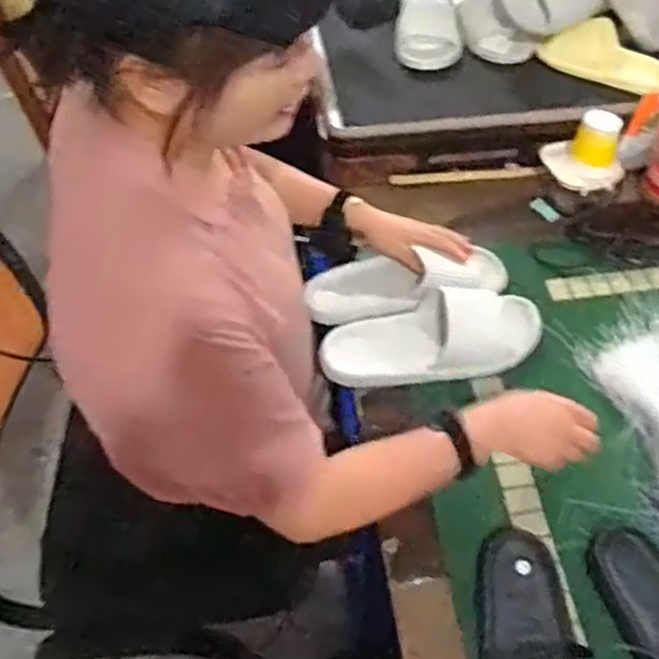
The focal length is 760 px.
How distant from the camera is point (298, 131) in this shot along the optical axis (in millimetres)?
1110

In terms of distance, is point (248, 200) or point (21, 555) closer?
point (248, 200)

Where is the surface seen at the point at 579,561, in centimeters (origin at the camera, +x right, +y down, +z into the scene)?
(25.8, 23.9, 79.1)

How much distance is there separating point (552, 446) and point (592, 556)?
0.115 meters

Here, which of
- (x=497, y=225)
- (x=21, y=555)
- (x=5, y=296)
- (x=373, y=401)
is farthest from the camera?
(x=21, y=555)

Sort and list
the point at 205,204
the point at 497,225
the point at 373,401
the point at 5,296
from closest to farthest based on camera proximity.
the point at 205,204
the point at 373,401
the point at 497,225
the point at 5,296

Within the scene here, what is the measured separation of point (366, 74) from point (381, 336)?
0.449m

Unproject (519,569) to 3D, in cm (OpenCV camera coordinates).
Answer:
(19.6, 24.5, 79.0)

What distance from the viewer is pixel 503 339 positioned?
93.1 cm

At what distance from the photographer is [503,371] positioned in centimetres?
92.4

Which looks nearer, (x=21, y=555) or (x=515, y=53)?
(x=515, y=53)

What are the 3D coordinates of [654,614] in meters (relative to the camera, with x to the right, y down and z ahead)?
(0.314, 0.275, 0.736)

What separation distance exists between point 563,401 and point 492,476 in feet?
0.394

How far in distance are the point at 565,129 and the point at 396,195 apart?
289 mm

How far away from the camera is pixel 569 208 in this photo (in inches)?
42.86

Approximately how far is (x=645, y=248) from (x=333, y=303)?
0.447m

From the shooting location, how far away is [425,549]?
0.820 meters

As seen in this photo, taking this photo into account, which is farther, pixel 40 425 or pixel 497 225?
pixel 40 425

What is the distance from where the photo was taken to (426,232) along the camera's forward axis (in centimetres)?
99.5

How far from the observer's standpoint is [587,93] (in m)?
1.131

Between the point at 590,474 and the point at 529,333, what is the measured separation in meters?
0.186

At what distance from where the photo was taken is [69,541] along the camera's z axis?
108.3 cm

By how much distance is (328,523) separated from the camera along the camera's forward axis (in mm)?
762
